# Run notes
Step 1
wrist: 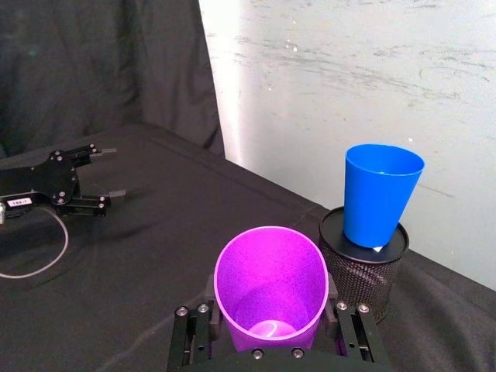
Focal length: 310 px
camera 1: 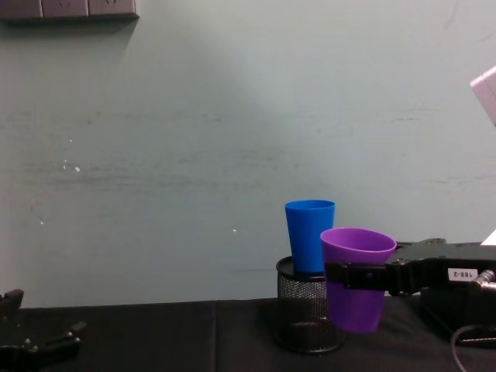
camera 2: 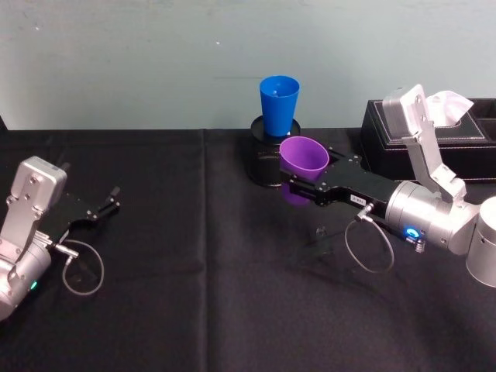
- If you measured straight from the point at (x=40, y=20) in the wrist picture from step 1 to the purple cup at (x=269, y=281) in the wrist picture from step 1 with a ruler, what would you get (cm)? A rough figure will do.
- 78 centimetres
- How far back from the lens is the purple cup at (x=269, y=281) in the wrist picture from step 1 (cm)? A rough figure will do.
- 18 centimetres
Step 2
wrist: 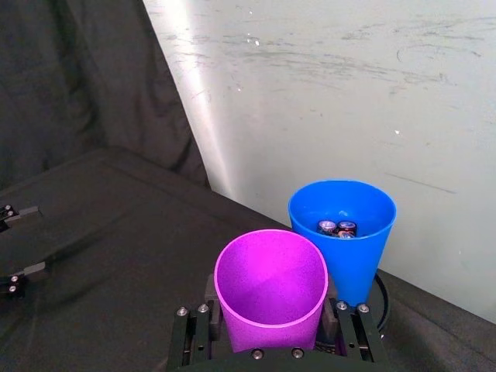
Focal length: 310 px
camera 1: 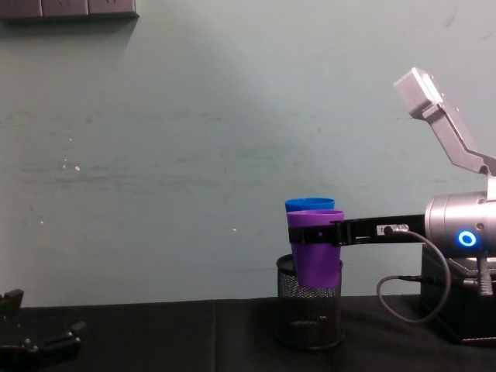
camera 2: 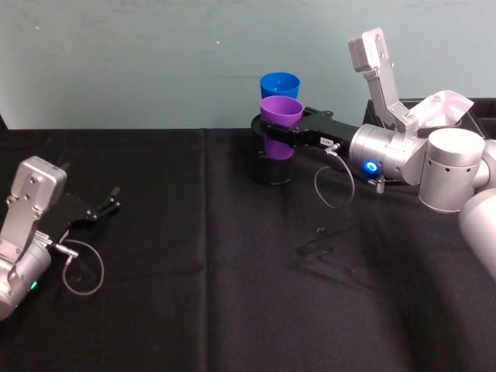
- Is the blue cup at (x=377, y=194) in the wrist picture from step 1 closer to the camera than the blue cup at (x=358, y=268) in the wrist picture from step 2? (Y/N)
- N
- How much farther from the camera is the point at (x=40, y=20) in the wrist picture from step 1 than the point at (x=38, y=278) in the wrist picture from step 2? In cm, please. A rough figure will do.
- 34 centimetres
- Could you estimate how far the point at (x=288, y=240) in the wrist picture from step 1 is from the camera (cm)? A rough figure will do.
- 16 centimetres
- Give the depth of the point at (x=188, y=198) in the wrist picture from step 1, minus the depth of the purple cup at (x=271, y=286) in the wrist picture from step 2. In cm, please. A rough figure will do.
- 36 centimetres
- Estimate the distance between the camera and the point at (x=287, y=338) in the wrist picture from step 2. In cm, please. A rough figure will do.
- 12 centimetres
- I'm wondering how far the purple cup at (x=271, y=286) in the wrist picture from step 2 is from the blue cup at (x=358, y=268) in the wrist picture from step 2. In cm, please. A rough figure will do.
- 6 centimetres
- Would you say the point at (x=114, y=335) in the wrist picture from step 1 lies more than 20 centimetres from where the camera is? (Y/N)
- Y
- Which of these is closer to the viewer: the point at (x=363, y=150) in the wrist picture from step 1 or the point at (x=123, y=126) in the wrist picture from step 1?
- The point at (x=363, y=150) in the wrist picture from step 1
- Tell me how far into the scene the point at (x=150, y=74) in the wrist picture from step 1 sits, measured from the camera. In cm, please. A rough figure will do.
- 83 centimetres
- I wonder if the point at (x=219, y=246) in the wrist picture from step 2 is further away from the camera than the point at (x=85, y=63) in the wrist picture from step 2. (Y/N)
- N
